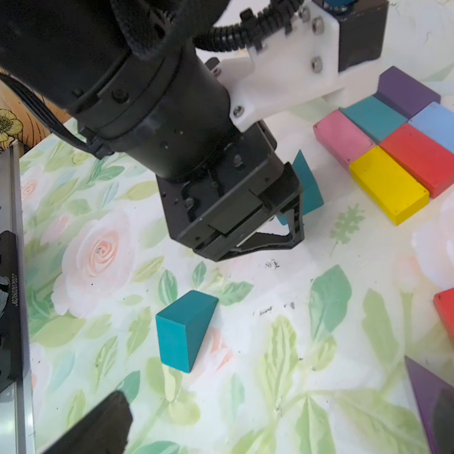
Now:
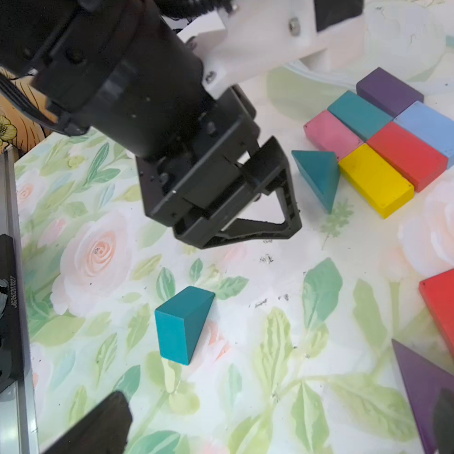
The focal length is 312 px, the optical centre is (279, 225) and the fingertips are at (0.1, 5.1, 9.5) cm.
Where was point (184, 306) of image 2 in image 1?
[186, 312]
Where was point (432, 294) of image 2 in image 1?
[448, 308]
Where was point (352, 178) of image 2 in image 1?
[363, 181]
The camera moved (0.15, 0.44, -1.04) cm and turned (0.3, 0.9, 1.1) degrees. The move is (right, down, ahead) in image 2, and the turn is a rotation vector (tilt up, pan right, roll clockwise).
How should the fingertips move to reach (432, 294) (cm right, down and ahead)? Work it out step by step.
Match in image 1: (448, 308)
Lens distortion: small, but non-square pixels can throw off triangulation
Estimated depth ≈ 19.6 cm
Right of the camera ≈ 9.7 cm
Down from the camera ≈ 4.1 cm
Offset = (right, down, depth) - fingertips = (9.7, 4.1, 19.6) - (0.1, 5.1, 9.5) = (9.6, -1.0, 10.1) cm
Between the fingers? no
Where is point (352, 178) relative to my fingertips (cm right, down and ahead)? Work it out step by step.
Match in image 1: (363, 181)
Lens distortion: small
Corrected for the turn = (363, 181) rotated by (-0.3, -0.9, -1.1) degrees = (357, 181)
Parallax in x = 357 - 352 = 5 px, too small to triangulate
Estimated depth ≈ 25.6 cm
Right of the camera ≈ 6.0 cm
Down from the camera ≈ -3.6 cm
Offset = (right, down, depth) - fingertips = (6.0, -3.6, 25.6) - (0.1, 5.1, 9.5) = (5.9, -8.7, 16.1) cm
Between the fingers? no
